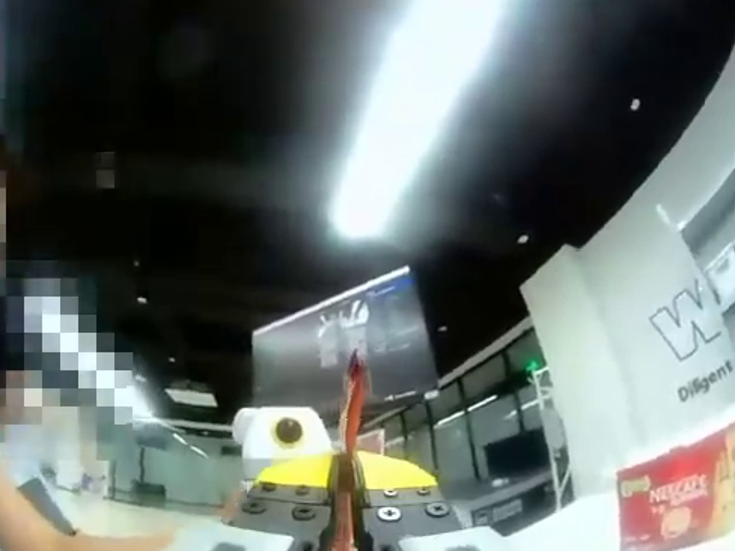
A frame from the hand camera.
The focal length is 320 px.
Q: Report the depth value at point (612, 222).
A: ~219 cm
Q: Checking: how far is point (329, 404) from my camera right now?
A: ~76 cm
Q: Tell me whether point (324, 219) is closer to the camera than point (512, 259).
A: yes
